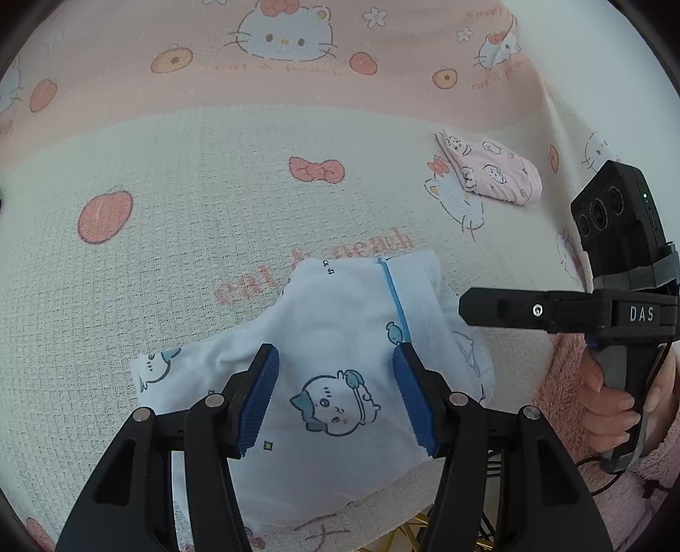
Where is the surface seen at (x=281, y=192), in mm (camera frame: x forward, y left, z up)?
(210, 47, 75)

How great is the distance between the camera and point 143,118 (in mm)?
197

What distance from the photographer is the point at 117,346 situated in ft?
0.387

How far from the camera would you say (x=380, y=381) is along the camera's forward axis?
0.411 feet

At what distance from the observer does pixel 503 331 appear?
0.228 m

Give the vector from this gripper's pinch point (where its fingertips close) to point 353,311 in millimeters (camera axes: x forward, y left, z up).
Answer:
(4, -9, 19)

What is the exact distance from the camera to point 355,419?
4.78 inches

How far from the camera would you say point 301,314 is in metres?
0.134

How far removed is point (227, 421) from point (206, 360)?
55mm

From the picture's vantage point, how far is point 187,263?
15.8cm

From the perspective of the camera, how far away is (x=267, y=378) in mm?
103

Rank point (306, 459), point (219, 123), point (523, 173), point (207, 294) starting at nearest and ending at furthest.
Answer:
point (306, 459) → point (207, 294) → point (219, 123) → point (523, 173)

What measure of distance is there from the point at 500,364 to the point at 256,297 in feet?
0.736

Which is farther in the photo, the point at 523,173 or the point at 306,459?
the point at 523,173

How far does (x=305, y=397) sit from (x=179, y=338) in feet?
0.279

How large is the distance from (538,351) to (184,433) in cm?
34.0

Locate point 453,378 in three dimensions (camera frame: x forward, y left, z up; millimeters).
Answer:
(130, -65, -55)

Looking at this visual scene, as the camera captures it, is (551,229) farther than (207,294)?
Yes

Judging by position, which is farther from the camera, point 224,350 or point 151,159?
point 151,159

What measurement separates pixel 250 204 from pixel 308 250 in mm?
61

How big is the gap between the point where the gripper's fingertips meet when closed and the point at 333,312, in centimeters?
1.9

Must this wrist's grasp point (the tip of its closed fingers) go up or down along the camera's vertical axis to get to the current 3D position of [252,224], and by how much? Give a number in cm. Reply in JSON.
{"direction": "up", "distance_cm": 7.7}

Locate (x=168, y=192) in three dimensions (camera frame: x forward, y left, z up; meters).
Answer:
(0.175, 0.138, 0.072)

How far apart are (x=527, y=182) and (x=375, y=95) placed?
302 millimetres

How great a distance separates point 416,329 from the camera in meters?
0.134

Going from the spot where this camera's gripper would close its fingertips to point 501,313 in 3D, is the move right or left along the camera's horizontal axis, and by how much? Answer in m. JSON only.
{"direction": "right", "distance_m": 0.079}

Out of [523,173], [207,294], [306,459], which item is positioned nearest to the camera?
[306,459]
